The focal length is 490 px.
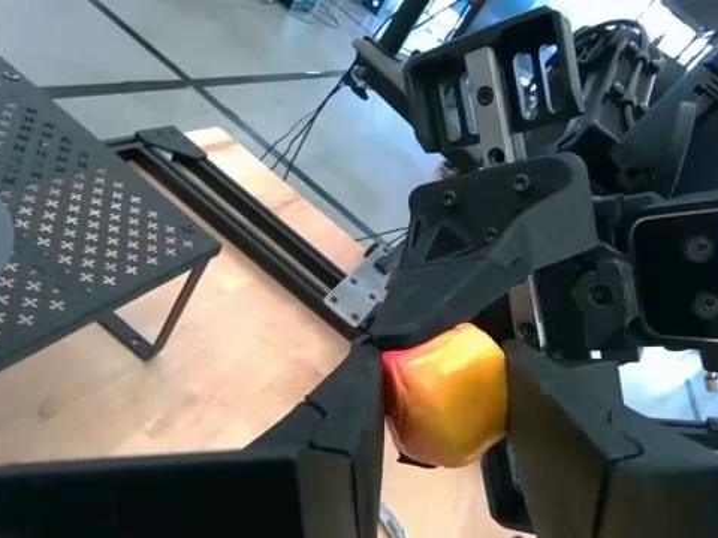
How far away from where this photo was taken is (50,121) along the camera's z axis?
0.358 m

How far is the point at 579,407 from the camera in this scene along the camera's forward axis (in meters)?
0.070

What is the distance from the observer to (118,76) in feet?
7.571

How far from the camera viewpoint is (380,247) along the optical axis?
27.92 inches

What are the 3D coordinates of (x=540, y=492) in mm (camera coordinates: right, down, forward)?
(31, 38, 79)

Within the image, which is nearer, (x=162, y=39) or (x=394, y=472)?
(x=394, y=472)

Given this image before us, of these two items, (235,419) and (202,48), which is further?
(202,48)

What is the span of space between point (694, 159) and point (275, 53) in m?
3.779

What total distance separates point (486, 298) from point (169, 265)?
0.843 ft

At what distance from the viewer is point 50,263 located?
27.7 cm

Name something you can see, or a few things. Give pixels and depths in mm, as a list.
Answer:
- orange-yellow fruit [440, 392]: 92 mm

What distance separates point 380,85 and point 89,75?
5.744ft

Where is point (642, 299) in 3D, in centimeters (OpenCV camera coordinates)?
(10.2, 1.1, 16.5)

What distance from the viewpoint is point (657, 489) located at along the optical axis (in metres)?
0.047

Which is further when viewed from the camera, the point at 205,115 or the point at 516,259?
the point at 205,115

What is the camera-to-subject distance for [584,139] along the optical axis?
24.8 cm

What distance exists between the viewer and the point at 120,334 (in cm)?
42.3

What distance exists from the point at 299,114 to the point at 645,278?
309.9cm
